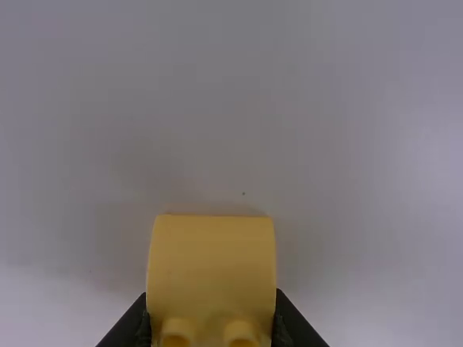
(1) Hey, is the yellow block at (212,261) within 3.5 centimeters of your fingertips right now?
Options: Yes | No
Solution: Yes
